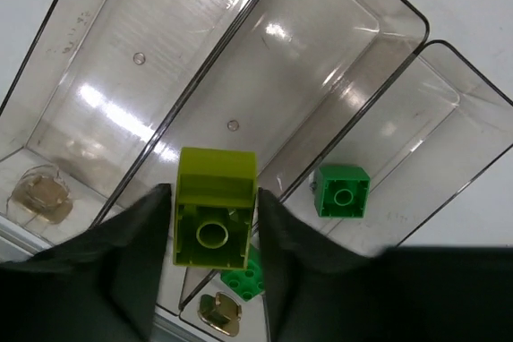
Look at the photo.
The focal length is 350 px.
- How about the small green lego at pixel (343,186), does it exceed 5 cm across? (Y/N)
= N.
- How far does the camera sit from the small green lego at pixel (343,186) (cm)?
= 24
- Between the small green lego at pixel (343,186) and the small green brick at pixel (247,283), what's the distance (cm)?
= 11
